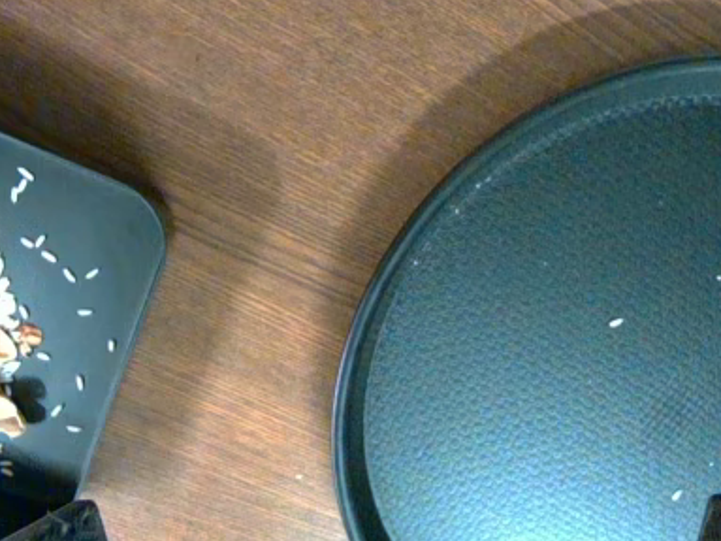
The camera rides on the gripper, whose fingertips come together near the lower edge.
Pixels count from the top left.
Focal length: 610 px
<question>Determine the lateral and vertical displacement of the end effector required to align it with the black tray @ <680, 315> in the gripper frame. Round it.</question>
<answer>Right 14 cm / down 7 cm.</answer>
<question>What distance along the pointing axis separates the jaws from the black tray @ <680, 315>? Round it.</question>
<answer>Roughly 22 cm.</answer>
